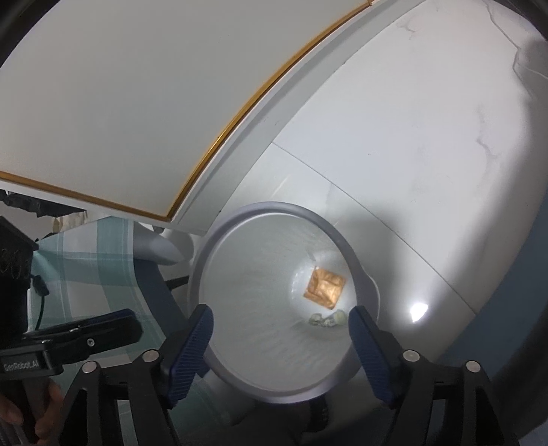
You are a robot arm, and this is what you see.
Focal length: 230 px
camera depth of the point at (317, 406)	32.6 centimeters
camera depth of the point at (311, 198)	44.1 centimeters
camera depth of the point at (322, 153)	44.9 centimeters
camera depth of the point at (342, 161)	42.4 centimeters
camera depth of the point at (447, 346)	24.7 centimeters
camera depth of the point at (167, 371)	6.1 centimeters
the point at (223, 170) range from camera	47.2 centimeters
